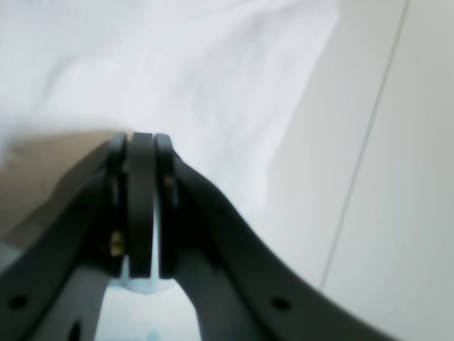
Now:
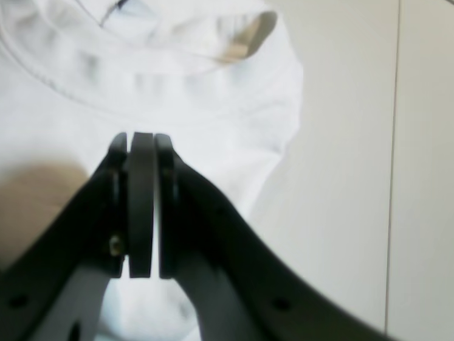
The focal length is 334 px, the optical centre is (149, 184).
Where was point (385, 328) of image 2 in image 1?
[321, 287]
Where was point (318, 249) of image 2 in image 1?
[276, 214]
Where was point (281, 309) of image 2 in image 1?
on the gripper
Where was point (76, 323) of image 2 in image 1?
on the gripper
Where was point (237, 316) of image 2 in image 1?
on the gripper
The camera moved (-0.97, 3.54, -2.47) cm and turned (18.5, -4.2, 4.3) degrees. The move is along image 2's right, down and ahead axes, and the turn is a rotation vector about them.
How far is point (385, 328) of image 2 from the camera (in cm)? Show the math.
In image 1: (321, 287)
Lens distortion: small
Corrected for the turn = (321, 287) rotated by (-18.5, 4.2, -4.3) degrees = (401, 414)
Shift in y = 414 - 328 = 86 px
Pixels from centre = 414 - 184 = 230 px
Depth = (focal length · move down - pixels from centre · move ahead) / shift = (334 · 3.54 - 230 · (-2.47)) / 86 = (1182.36 - (-568.1)) / 86 = 1750.46 / 86 = 20.4 cm
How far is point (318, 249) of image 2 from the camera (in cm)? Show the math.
In image 1: (276, 214)
Lens distortion: small
Corrected for the turn = (276, 214) rotated by (-18.5, 4.2, -4.3) degrees = (324, 321)
Shift in y = 321 - 249 = 72 px
Pixels from centre = 321 - 184 = 137 px
Depth = (focal length · move down - pixels from centre · move ahead) / shift = (334 · 3.54 - 137 · (-2.47)) / 72 = (1182.36 - (-338.39)) / 72 = 1520.75 / 72 = 21.1 cm
